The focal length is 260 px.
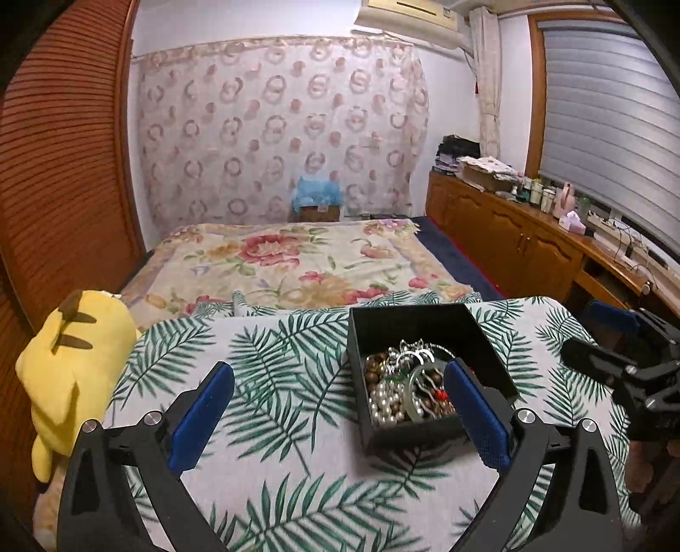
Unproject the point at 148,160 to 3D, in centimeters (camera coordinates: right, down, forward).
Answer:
(-149.0, -100.3, 144.8)

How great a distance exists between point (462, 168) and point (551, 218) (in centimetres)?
78.4

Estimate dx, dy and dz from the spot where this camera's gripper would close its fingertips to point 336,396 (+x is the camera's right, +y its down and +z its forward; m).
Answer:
(-0.003, 0.066, 0.103)

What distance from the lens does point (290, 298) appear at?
808 mm

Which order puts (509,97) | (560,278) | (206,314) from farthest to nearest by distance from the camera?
1. (509,97)
2. (560,278)
3. (206,314)

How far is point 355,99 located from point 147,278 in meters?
1.830

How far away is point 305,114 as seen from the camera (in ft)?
5.302

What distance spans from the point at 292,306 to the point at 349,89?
69.34 inches

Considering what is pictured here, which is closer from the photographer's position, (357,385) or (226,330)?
(357,385)

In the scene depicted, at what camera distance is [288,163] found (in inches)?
71.16

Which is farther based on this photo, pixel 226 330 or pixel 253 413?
pixel 226 330

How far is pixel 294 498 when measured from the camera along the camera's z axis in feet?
0.487

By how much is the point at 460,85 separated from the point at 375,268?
6.722 ft

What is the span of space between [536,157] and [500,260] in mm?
911

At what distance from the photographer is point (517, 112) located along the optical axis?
4.352 feet

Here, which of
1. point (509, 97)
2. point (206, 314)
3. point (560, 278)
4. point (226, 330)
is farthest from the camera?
point (509, 97)

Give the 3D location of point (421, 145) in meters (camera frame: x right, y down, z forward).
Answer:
(0.690, -1.211, 1.887)

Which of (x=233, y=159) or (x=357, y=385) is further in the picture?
(x=233, y=159)

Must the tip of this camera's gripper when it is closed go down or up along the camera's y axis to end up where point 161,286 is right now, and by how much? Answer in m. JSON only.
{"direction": "up", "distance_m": 0.043}

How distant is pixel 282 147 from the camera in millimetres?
1725

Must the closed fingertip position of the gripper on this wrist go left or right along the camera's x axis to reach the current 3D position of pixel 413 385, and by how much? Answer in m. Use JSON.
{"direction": "right", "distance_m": 0.065}

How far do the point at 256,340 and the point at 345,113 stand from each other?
1971mm

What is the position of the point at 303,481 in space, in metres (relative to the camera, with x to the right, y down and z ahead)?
(-0.028, 0.149, 0.162)

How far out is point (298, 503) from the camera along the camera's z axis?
0.145 metres

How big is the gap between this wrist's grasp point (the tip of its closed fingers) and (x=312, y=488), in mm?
123

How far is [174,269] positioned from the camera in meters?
0.869

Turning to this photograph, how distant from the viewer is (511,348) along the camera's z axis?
280mm
